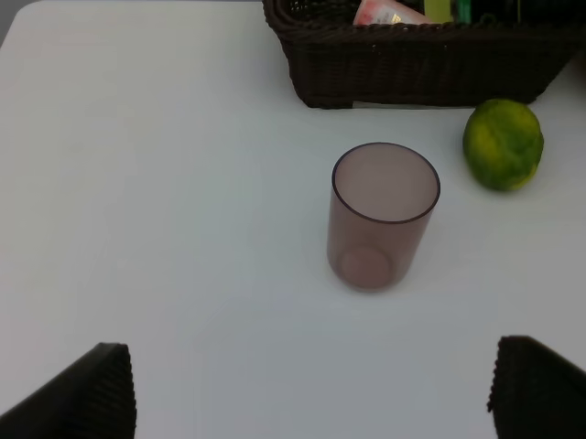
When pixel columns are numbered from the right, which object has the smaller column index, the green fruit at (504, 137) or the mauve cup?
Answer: the green fruit
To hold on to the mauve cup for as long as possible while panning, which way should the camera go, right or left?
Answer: right
